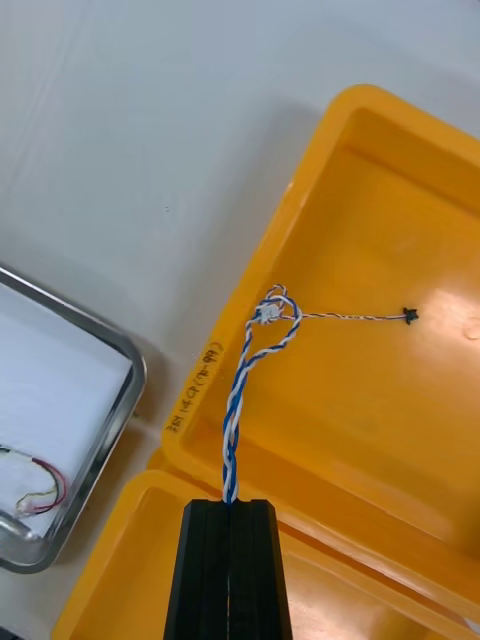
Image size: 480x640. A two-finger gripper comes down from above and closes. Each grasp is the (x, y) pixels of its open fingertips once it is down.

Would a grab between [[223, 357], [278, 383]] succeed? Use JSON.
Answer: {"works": false, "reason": "misses"}

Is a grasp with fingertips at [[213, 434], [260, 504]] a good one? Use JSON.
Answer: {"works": false, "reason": "misses"}

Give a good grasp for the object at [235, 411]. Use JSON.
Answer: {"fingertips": [[218, 388], [258, 399]]}

